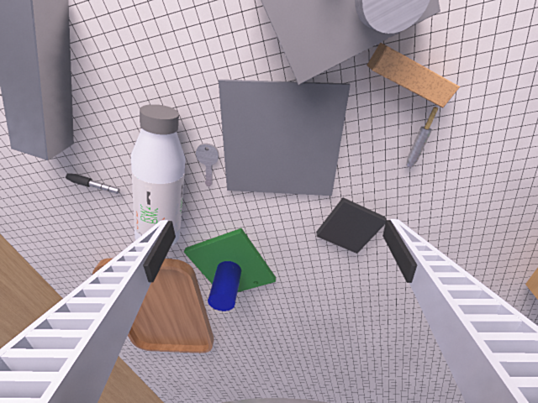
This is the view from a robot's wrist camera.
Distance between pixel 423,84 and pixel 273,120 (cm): 11.6
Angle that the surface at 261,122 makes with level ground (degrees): 0
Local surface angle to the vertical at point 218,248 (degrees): 90
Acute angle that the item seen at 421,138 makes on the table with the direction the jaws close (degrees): 81
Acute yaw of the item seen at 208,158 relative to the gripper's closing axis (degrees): 83
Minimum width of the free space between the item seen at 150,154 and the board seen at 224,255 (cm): 3.0
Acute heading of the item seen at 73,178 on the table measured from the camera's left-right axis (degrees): 18
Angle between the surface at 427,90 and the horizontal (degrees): 0
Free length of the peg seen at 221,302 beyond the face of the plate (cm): 4.8
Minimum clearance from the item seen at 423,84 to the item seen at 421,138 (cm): 0.4
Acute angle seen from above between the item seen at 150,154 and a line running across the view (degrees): 77
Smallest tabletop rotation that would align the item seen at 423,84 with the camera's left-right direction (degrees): 24
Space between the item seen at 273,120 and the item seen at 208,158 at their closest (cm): 0.6
